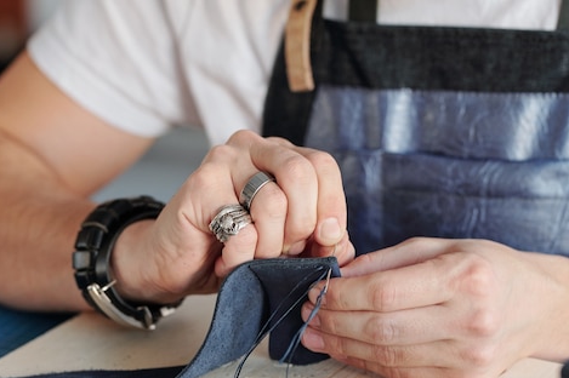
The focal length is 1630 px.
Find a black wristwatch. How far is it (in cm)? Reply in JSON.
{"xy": [100, 261], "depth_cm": 93.3}
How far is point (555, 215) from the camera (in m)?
0.996
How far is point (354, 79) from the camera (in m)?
1.038
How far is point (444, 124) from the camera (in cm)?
101.8
